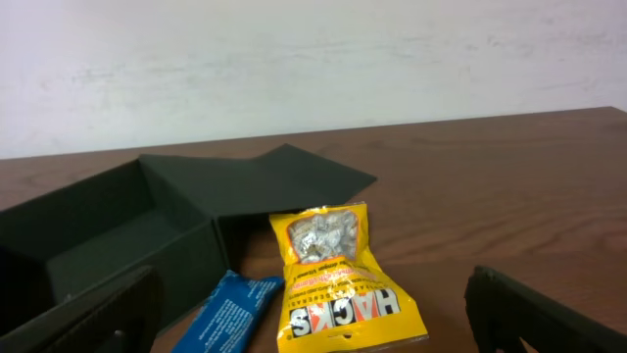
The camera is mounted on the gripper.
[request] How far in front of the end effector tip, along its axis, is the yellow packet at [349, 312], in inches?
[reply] I'd say 4.3 inches.
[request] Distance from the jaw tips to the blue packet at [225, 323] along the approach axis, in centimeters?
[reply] Approx. 9.7 centimeters.
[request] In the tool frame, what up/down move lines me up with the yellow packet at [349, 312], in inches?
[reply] You'd move 5.1 inches down.
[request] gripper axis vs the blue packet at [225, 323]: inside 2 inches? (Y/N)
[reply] N
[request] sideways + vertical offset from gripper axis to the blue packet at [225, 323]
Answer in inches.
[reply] Move the gripper 2.5 inches left and 5.0 inches down.
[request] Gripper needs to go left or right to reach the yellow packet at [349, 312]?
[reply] Right, I think.
